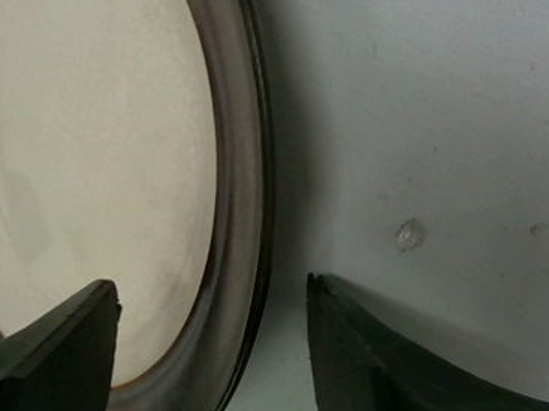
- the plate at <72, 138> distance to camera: 206 millimeters.
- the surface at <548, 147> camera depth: 111 millimeters.
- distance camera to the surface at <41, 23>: 207 millimeters.
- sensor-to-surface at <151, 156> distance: 180 millimeters.
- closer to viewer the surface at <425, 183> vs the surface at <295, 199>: The surface at <425, 183>.
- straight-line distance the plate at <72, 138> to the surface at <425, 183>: 131 millimeters.
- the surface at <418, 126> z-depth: 127 millimeters.
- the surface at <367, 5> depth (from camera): 131 millimeters.
